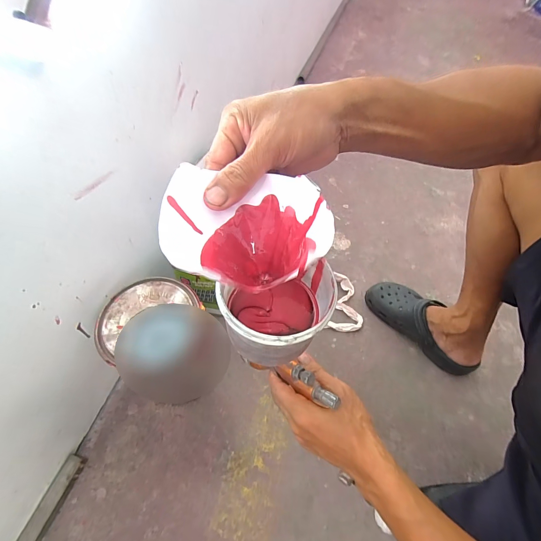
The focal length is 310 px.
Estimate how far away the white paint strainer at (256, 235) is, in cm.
23.4
